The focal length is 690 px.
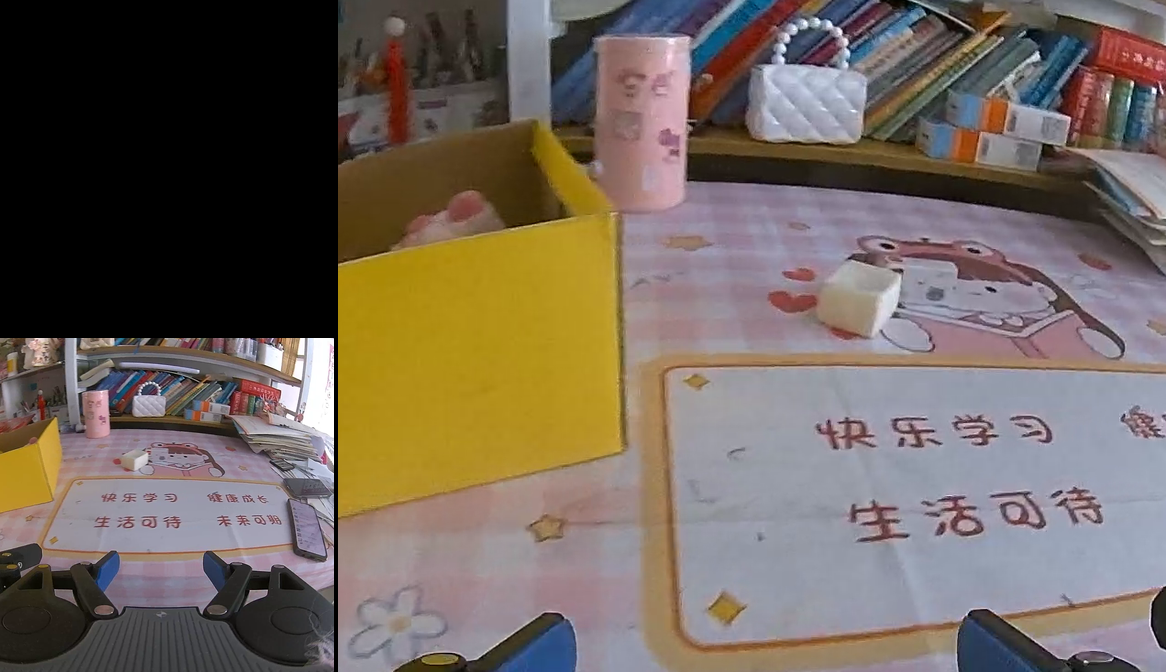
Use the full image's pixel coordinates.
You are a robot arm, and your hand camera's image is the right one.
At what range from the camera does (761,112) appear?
712 millimetres

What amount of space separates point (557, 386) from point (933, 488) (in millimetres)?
182

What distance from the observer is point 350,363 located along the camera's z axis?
0.781ft

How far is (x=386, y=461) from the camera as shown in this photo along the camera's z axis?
264 mm

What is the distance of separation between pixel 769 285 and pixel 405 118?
475mm

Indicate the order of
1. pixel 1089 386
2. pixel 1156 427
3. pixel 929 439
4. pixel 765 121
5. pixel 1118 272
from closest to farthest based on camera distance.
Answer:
1. pixel 929 439
2. pixel 1156 427
3. pixel 1089 386
4. pixel 1118 272
5. pixel 765 121

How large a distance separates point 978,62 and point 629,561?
2.458 feet

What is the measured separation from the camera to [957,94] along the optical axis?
2.501 feet

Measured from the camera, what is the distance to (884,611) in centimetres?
24.9

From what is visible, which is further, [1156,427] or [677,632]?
[1156,427]

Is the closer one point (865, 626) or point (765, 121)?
point (865, 626)

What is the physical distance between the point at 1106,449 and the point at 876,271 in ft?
0.650

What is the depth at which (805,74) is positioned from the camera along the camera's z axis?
0.710 meters

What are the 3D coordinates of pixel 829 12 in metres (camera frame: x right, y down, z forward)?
(0.086, -0.383, 0.735)

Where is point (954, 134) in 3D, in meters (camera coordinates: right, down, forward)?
(0.233, -0.245, 0.761)

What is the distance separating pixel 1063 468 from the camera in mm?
338

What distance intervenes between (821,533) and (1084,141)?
32.61 inches

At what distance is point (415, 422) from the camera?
263 mm

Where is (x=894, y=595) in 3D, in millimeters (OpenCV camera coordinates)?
(58, 104, 257)

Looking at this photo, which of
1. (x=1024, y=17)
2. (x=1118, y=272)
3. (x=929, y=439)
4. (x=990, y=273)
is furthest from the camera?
(x=1024, y=17)

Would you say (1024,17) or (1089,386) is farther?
(1024,17)

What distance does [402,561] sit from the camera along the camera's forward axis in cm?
24.9

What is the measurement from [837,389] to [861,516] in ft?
0.342
